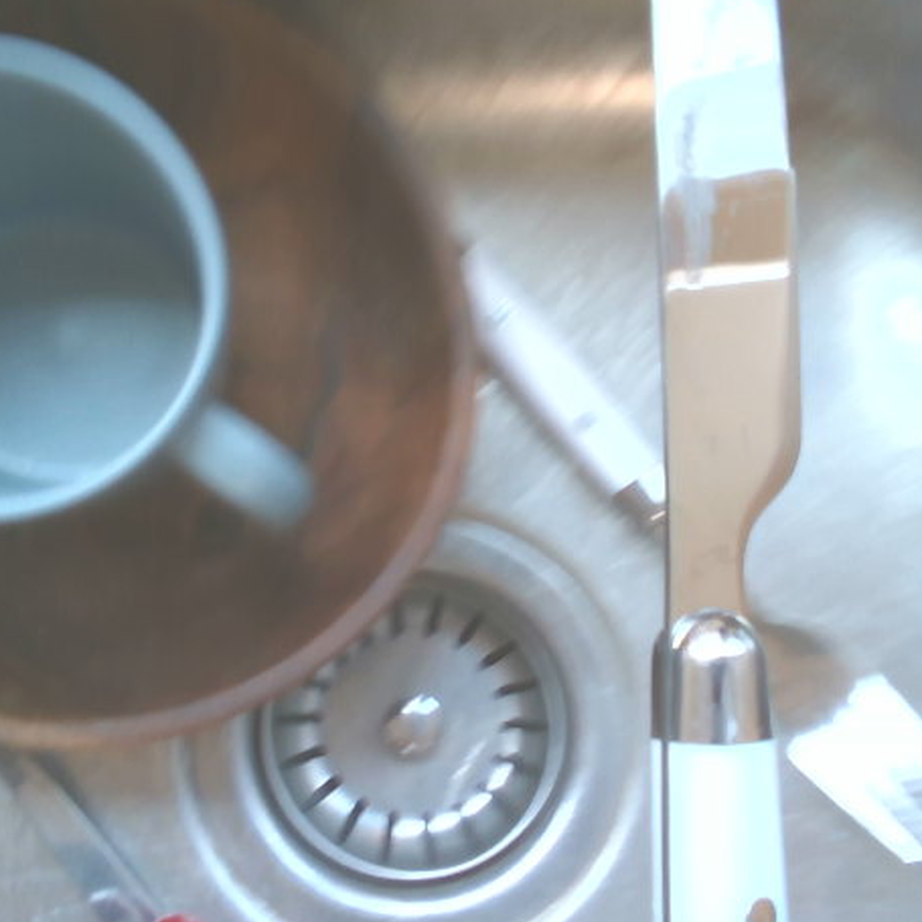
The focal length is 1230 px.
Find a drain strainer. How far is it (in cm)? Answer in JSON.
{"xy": [414, 730], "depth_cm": 32.0}
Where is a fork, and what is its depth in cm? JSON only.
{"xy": [890, 769], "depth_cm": 31.9}
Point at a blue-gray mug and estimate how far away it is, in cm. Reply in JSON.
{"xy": [61, 377], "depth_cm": 30.3}
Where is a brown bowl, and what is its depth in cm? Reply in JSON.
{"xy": [345, 294], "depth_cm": 31.6}
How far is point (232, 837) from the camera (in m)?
0.312
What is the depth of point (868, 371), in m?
0.330
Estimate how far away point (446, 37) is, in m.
0.335
